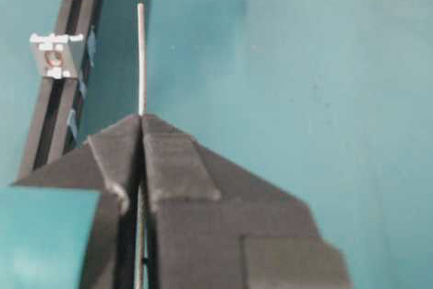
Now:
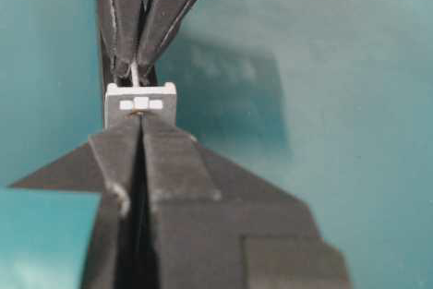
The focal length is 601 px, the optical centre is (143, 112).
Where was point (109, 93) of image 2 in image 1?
[32, 39]
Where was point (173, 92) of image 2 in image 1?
[67, 40]
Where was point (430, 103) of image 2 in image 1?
[310, 53]
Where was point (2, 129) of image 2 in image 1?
[10, 53]
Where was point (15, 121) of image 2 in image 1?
[19, 48]
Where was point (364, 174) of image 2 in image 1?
[234, 98]
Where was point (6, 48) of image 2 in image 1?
out of view
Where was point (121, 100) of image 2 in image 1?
[39, 43]
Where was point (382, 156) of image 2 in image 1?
[253, 87]
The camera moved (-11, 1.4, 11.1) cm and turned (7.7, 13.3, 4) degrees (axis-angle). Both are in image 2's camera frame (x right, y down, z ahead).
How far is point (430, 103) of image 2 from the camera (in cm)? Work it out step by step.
Same point in image 1: (310, 53)
Lens distortion: small
Without the rotation = (310, 53) rotated by (-7.7, -13.3, -4) degrees = (164, 129)
Shift in x = 164 - 430 = -266 px
Pixels from centre = 164 - 143 = 21 px
Depth = (focal length * move right - pixels from centre * move ahead) / shift = (601 * (-11) - 21 * 11.1) / (-266) = (-6611 - 233.1) / (-266) = -6844.1 / (-266) = 25.7 cm
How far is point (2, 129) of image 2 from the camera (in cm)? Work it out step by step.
Same point in image 1: (10, 53)
Lens distortion: small
Without the rotation = (10, 53) rotated by (-7.7, -13.3, -4) degrees = (-148, 148)
Shift in x = -148 - 2 = -150 px
Pixels from centre = -148 - 143 = -291 px
Depth = (focal length * move right - pixels from centre * move ahead) / shift = (601 * (-11) - (-291) * 11.1) / (-150) = (-6611 - (-3230.1)) / (-150) = -3380.9 / (-150) = 22.5 cm
